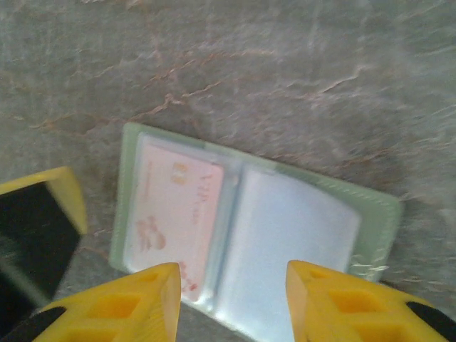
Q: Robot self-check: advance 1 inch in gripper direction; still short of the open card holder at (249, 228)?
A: Yes.
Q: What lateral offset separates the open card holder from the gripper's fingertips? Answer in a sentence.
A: That's 0.4 inches to the right.
